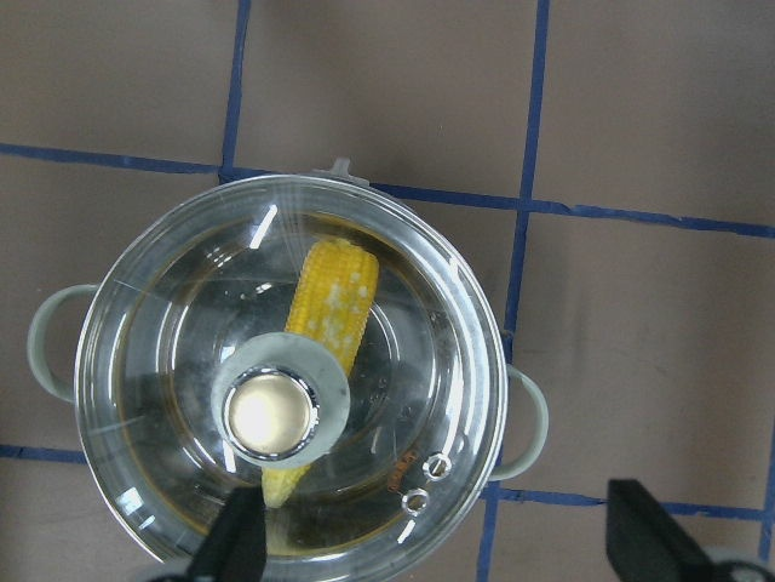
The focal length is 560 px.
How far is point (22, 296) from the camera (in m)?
0.44
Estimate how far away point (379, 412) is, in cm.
42.4
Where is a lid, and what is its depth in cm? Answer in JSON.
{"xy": [160, 400], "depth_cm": 36.7}
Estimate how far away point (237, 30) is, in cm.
44.7
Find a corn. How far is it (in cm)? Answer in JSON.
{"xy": [337, 281], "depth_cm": 35.9}
